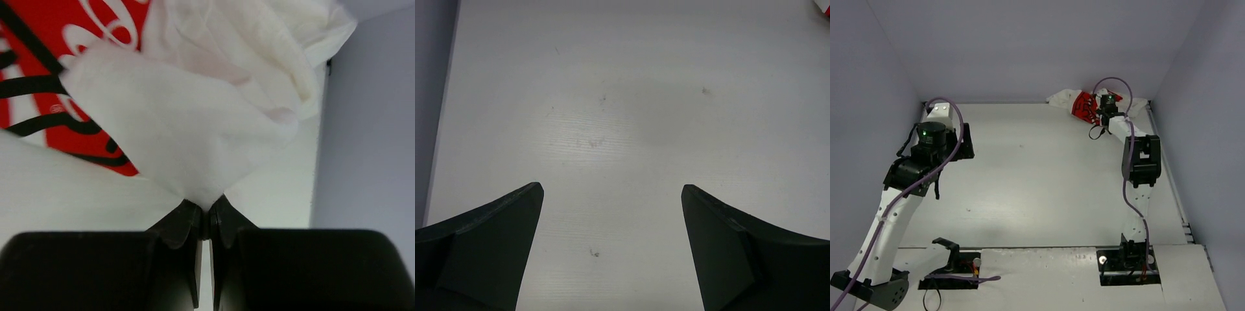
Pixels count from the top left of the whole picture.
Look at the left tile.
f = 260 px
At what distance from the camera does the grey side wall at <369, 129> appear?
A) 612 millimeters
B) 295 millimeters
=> B) 295 millimeters
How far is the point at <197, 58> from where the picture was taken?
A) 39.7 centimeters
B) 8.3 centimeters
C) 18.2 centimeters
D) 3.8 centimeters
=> C) 18.2 centimeters
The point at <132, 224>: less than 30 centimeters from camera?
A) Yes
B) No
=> A) Yes
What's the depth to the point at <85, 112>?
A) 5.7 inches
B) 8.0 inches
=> A) 5.7 inches
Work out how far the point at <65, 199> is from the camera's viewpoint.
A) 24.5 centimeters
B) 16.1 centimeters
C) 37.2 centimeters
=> B) 16.1 centimeters
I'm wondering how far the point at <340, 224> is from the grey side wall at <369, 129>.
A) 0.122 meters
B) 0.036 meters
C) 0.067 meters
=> A) 0.122 meters
